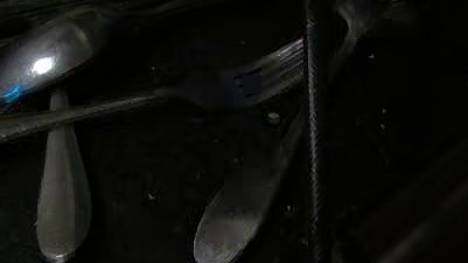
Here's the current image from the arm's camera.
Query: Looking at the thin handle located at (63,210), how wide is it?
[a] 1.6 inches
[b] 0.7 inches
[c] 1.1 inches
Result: [b] 0.7 inches
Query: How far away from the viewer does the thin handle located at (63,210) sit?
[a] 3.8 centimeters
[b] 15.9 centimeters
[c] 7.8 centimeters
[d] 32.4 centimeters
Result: [b] 15.9 centimeters
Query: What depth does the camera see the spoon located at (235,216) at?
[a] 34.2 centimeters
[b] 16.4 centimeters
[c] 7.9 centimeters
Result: [b] 16.4 centimeters
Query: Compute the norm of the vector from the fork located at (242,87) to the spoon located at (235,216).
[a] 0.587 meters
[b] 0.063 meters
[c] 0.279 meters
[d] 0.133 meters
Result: [b] 0.063 meters
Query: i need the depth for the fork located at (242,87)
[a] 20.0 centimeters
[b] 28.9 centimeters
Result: [a] 20.0 centimeters
